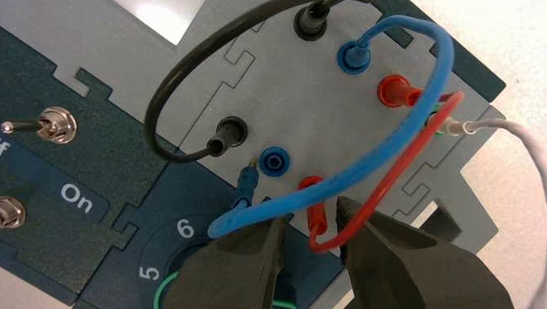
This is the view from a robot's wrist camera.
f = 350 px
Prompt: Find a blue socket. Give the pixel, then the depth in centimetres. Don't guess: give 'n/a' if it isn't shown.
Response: column 274, row 160, 15.4 cm

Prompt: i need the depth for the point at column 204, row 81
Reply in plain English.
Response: Roughly 14.8 cm.

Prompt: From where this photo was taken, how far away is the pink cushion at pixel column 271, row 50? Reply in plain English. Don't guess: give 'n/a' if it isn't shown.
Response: n/a

